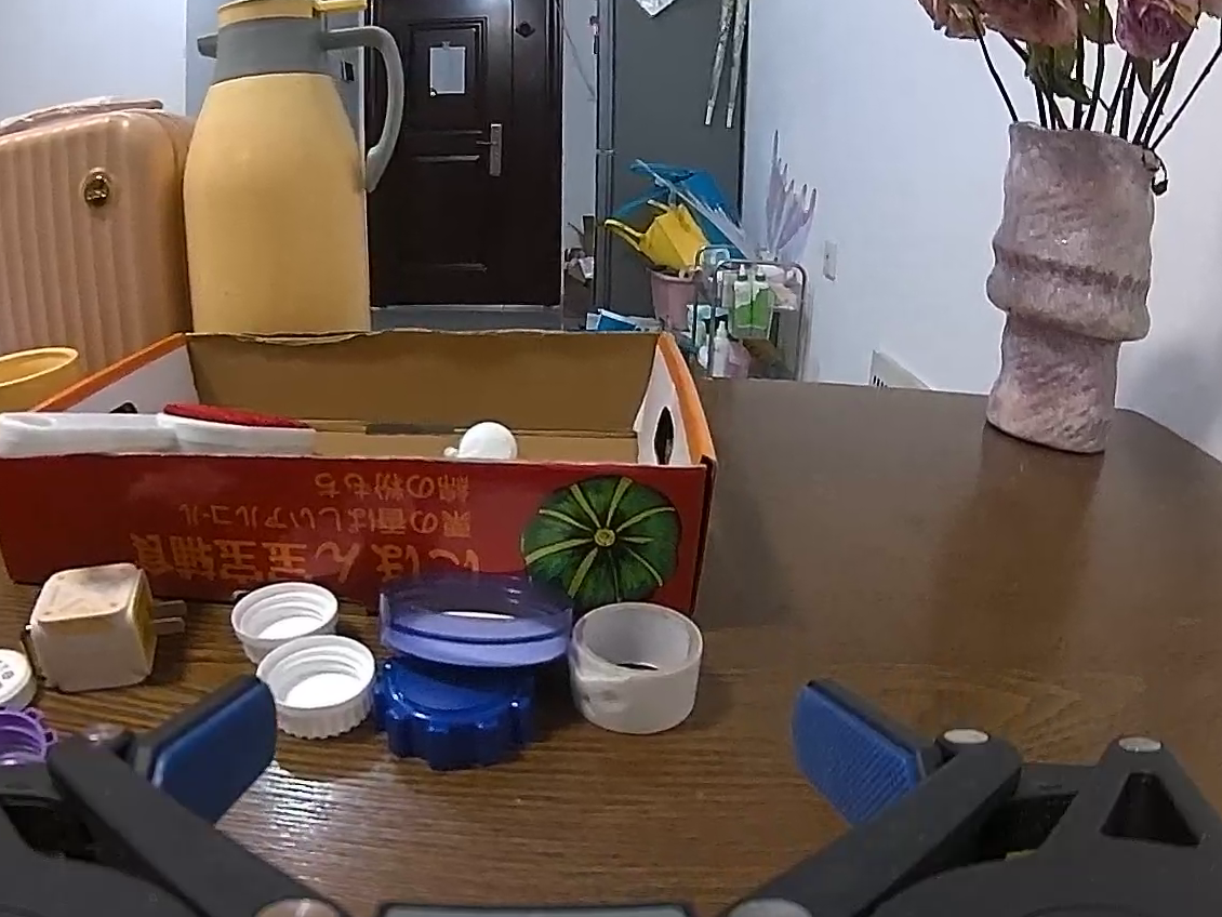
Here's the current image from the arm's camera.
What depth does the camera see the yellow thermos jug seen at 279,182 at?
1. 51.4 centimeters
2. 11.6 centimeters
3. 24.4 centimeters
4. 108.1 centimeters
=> 1
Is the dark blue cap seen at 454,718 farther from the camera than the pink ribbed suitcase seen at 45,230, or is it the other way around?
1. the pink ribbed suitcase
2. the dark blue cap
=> 1
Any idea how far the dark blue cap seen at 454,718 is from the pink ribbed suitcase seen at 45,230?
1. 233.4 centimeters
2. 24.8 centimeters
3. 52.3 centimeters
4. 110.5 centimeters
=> 3
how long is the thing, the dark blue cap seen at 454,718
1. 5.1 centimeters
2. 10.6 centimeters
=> 1
